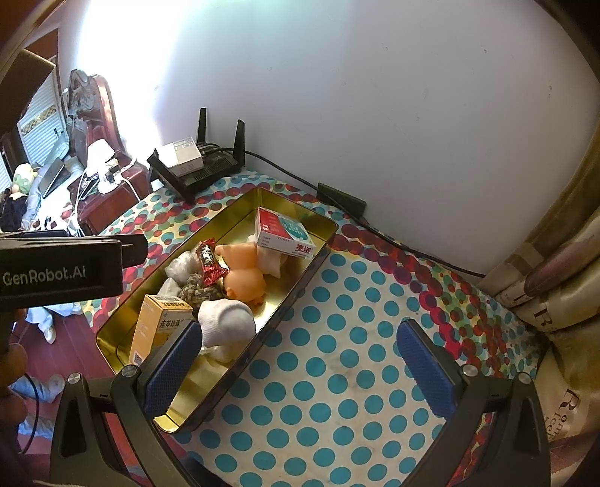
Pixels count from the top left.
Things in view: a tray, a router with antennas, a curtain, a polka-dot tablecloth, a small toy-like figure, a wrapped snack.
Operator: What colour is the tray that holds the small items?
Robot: The tray is gold.
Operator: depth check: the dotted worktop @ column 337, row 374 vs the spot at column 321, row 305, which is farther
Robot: spot at column 321, row 305
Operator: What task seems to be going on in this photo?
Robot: A gripper seems to be picking up or sorting small items in a tray on a table.
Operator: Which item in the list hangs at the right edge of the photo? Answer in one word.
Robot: Curtain
